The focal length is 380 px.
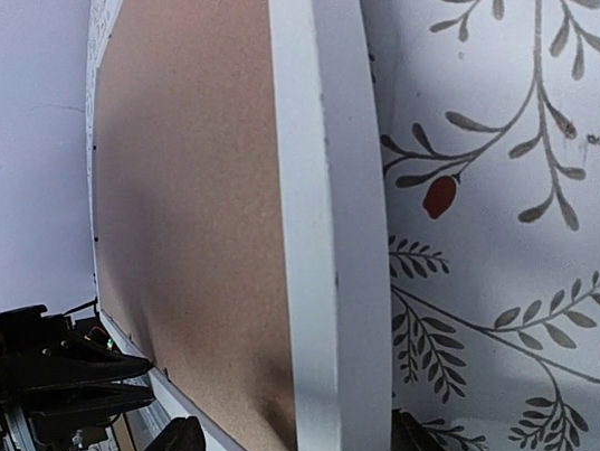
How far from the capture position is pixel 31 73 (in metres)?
0.62

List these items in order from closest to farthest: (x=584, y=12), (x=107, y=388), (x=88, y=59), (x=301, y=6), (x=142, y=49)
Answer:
(x=584, y=12) < (x=301, y=6) < (x=107, y=388) < (x=142, y=49) < (x=88, y=59)

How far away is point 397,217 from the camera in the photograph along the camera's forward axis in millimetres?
97

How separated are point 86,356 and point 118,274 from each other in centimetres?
9.0

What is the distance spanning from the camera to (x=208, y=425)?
0.453 ft

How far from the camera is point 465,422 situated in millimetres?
83

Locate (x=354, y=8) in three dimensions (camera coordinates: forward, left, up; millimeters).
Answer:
(79, -13, 51)

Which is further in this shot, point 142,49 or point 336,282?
point 142,49

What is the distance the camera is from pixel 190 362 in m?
0.16

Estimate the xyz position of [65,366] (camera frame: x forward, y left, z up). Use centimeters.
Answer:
(17.3, 13.0, -7.7)

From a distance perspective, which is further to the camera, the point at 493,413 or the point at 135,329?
the point at 135,329

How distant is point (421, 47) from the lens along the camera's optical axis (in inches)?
3.28

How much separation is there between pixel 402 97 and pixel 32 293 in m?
0.87

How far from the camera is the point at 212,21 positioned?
5.13 inches

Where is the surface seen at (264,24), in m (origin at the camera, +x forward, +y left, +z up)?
(0.101, 0.010, 0.059)

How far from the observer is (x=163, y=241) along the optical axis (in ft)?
0.58

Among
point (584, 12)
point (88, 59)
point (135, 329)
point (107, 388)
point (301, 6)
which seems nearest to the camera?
point (584, 12)

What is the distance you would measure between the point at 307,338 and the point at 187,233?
92 mm

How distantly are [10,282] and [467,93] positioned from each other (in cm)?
88.9

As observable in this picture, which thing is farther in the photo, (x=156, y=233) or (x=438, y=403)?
(x=156, y=233)

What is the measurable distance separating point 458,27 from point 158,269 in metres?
0.17

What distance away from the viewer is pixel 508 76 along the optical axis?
6.7 cm

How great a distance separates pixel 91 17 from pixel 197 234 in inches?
28.61
